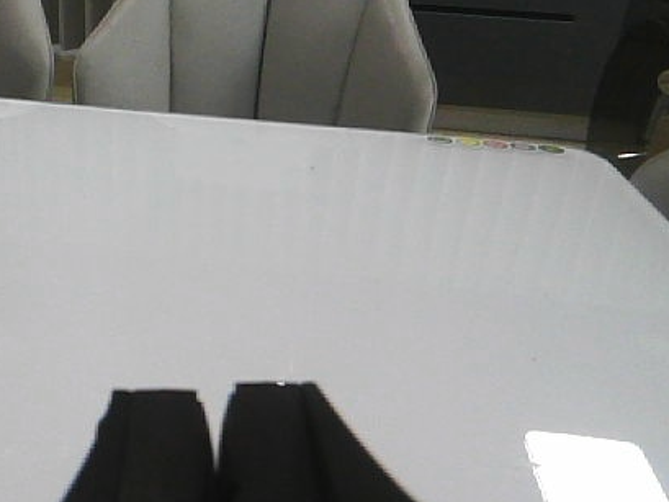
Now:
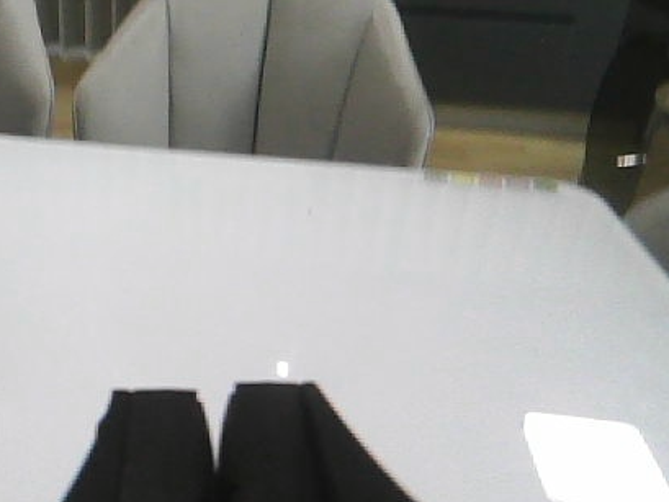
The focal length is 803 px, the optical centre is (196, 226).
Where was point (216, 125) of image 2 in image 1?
[217, 97]
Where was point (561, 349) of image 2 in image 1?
[571, 292]
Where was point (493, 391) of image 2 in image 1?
[501, 329]
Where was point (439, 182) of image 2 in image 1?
[445, 143]
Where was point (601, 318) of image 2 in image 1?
[610, 265]
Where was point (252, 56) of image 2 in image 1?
[254, 26]
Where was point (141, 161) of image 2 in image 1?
[141, 119]
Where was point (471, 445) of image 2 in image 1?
[480, 377]
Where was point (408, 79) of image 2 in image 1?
[412, 47]
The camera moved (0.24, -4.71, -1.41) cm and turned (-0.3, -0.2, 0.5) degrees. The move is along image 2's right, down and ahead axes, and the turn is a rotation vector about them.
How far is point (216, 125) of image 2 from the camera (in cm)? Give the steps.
In image 1: (217, 97)
Lens distortion: small
Without the rotation = (217, 97) rotated by (0.3, 0.2, -0.5) degrees = (219, 92)
Disparity in y = 92 - 125 = -33 px
Pixels from centre = 92 - 226 = -134 px
Depth = (focal length · move down - pixels from centre · move ahead) / disparity = (803 · (-4.71) - (-134) · (-1.41)) / (-33) = (-3782.13 - 188.94) / (-33) = -3971.07 / (-33) = 120.3 cm
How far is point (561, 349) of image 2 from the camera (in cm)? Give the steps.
In image 1: (571, 292)
Lens distortion: small
Without the rotation = (571, 292) rotated by (0.3, 0.2, -0.5) degrees = (575, 285)
Disparity in y = 285 - 349 = -64 px
Pixels from centre = 285 - 226 = 59 px
Depth = (focal length · move down - pixels from centre · move ahead) / disparity = (803 · (-4.71) - 59 · (-1.41)) / (-64) = (-3782.13 - (-83.19)) / (-64) = -3698.94 / (-64) = 57.8 cm
